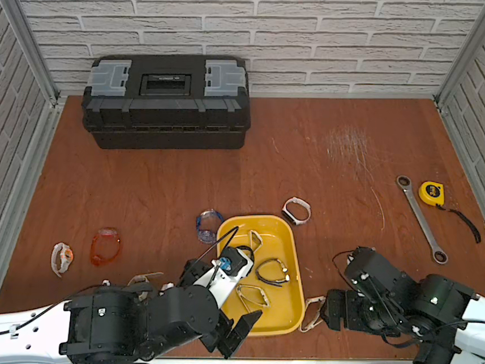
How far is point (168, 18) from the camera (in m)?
1.07
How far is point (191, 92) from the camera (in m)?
0.99
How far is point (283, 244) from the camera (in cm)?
92.2
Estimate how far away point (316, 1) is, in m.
1.04
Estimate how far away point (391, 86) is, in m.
1.25
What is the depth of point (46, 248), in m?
0.92
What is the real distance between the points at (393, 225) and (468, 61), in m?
0.52
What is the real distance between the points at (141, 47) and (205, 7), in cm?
22.2
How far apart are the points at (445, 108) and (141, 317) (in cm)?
113.5
